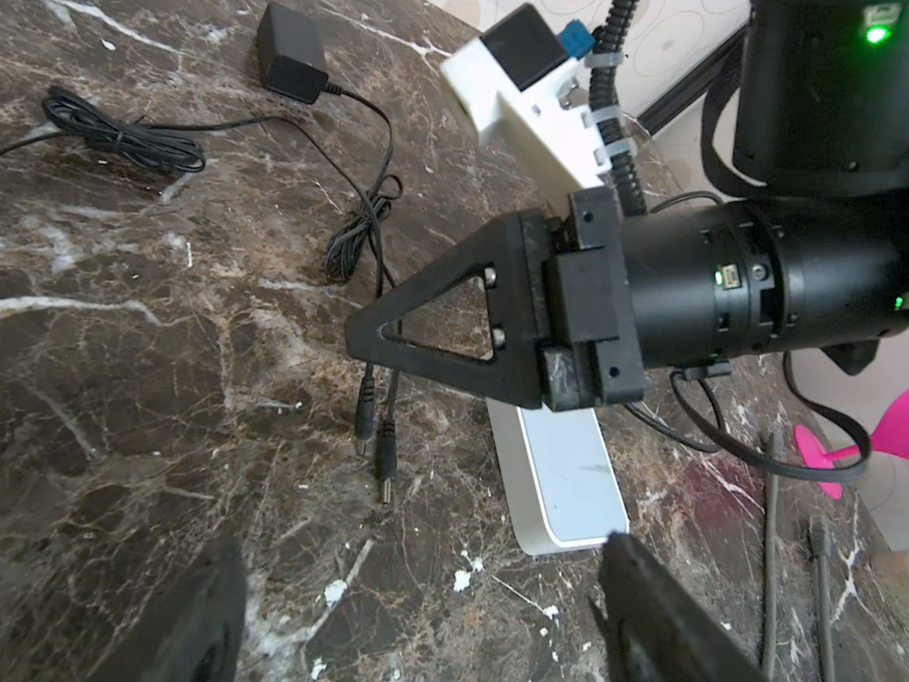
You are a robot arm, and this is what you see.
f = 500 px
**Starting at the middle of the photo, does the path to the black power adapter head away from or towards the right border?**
away from

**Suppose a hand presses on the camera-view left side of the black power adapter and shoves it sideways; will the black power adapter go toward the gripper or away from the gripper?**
toward the gripper

